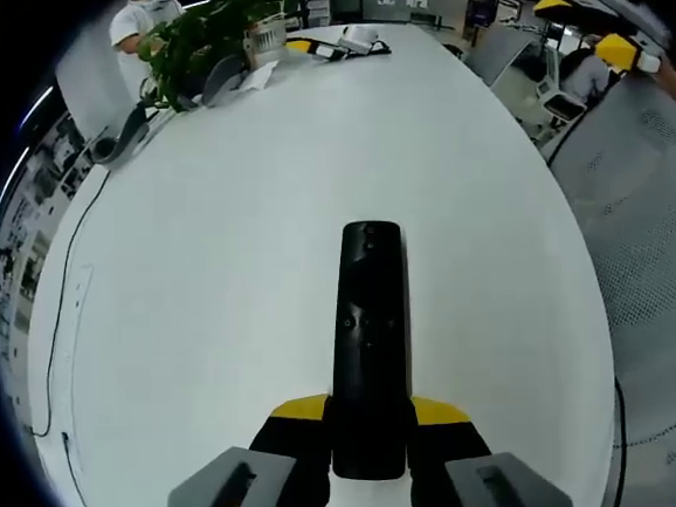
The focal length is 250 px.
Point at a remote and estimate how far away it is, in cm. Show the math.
Position in the image: (368, 347)
Edges: (335, 351), (409, 351)
Span in the image = 409 - 335 = 74 px
Physical span ≈ 3.7 cm
Distance from the camera = focal length * physical span / span in the image = 250 * 3.7 / 74 = 12.5 cm
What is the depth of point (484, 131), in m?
0.233
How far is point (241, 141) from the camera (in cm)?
23.0
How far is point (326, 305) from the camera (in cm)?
14.6
